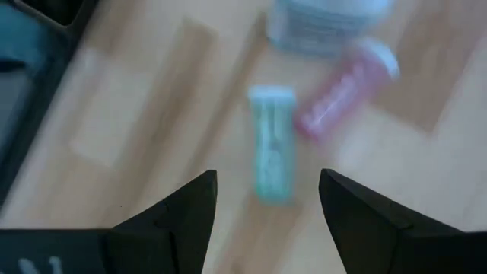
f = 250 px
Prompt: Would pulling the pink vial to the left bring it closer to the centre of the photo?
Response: yes

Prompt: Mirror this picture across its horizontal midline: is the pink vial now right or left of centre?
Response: right

